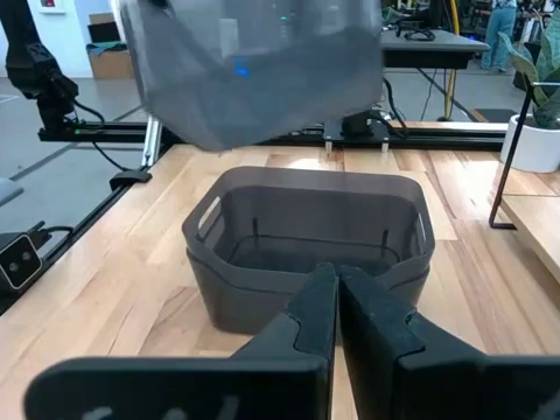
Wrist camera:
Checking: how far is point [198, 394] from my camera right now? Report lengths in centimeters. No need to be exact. roughly 4 centimeters
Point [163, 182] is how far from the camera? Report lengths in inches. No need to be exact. roughly 24 inches
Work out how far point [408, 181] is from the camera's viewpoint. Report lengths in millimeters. roughly 365 millimeters
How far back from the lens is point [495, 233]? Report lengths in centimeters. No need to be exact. roughly 46 centimeters
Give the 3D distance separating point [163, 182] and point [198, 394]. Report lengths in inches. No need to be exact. roughly 24 inches
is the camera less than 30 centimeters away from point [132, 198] nope
